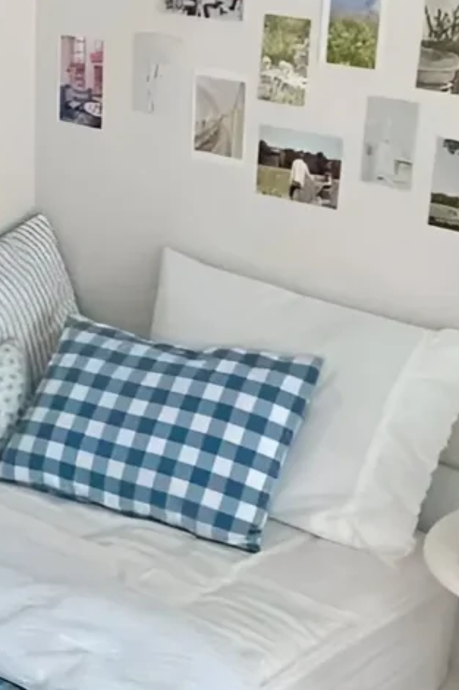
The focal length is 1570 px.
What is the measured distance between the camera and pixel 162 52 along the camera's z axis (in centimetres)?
290

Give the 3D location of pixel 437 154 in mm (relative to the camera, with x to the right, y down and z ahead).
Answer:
(335, -305, 2591)

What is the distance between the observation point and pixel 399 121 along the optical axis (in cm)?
262

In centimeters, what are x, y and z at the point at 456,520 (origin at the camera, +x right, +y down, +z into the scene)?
(36, 27, 246)

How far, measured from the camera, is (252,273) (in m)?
2.88

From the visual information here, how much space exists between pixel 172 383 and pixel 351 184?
1.50 ft

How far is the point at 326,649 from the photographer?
2.32 m

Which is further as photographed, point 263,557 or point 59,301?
point 59,301

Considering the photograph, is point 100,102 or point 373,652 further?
point 100,102

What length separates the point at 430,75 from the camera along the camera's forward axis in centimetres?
257

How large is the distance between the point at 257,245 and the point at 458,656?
81 centimetres

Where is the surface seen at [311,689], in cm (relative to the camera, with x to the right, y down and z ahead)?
(12, 50, 228)

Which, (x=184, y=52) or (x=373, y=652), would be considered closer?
(x=373, y=652)

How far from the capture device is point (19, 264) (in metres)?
2.99

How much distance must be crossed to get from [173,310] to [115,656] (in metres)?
0.94

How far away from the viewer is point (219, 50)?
2.82m

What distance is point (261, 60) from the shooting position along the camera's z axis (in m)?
2.77

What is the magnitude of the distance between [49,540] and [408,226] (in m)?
0.79

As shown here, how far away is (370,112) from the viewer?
8.70ft

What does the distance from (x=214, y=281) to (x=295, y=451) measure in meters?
0.39

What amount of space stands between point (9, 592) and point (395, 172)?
38.7 inches
